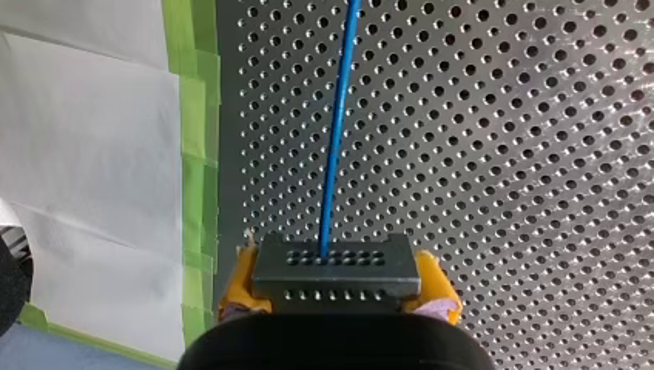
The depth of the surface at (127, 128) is 48.3 cm.
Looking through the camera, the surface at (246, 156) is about 45.6 cm away.
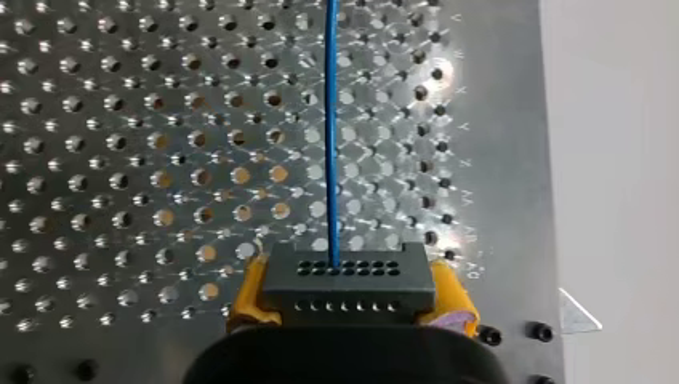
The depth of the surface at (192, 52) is 25.1 cm.
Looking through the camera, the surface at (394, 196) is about 26.2 cm away.
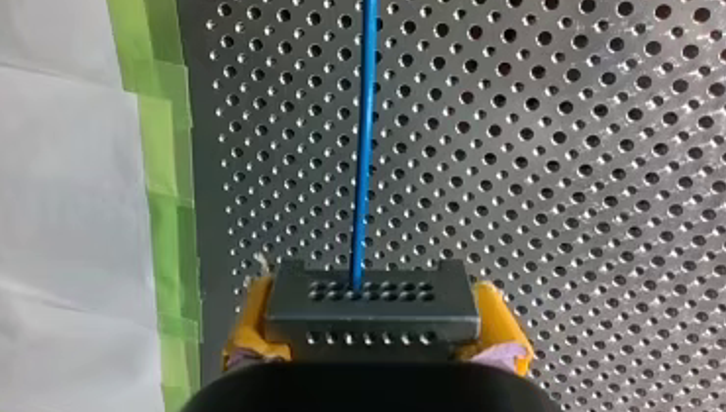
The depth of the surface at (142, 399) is 60.5 cm.
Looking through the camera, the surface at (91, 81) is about 43.3 cm away.
